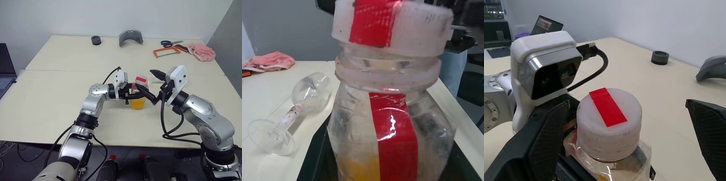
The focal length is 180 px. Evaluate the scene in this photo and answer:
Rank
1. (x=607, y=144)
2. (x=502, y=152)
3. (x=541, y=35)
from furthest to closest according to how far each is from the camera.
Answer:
(x=541, y=35)
(x=607, y=144)
(x=502, y=152)

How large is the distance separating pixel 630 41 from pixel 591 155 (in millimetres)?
805

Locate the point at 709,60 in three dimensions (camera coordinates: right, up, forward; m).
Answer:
(0.308, 0.087, 0.493)

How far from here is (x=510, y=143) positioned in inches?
2.46

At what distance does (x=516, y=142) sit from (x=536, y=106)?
0.100 metres

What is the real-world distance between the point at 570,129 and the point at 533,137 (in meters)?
0.078

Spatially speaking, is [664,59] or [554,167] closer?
[554,167]

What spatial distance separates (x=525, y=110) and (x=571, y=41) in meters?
0.074

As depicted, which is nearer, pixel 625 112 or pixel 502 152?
pixel 502 152

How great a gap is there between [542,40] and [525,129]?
77 mm

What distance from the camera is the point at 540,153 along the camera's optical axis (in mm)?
66

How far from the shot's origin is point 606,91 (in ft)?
0.378

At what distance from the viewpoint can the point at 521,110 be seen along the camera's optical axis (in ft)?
0.501

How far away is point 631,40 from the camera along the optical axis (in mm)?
840

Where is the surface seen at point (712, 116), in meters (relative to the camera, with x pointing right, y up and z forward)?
(0.049, -0.012, 0.077)

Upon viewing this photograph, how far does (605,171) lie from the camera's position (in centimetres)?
10.5

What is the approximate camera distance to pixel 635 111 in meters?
0.101

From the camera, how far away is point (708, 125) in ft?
0.261

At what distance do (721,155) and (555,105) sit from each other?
78 mm

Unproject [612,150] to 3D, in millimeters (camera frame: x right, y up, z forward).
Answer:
(4, -33, 96)

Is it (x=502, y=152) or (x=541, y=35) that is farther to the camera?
(x=541, y=35)

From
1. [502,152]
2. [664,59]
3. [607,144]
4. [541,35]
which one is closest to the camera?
[502,152]

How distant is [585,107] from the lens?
0.344ft
